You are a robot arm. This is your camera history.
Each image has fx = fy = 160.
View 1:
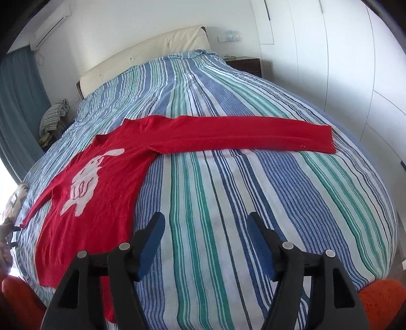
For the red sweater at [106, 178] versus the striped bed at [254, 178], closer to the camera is the striped bed.
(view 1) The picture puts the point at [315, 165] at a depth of 183 mm.
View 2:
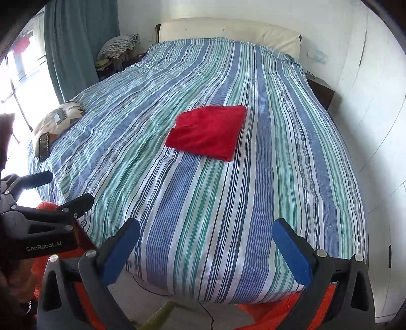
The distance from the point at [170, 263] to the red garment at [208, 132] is 363 mm.
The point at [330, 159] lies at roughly 412 mm from the camera.
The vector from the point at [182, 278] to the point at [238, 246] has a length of 135 mm.
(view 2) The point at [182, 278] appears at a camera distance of 276 mm.
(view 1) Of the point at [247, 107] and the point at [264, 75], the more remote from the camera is the point at [264, 75].
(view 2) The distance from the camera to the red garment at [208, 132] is 451 mm.
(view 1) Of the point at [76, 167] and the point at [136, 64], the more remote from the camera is the point at [136, 64].
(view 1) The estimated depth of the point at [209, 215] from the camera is 179 mm.
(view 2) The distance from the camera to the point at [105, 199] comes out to 345 mm.
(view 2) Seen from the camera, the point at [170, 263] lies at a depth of 282 mm.
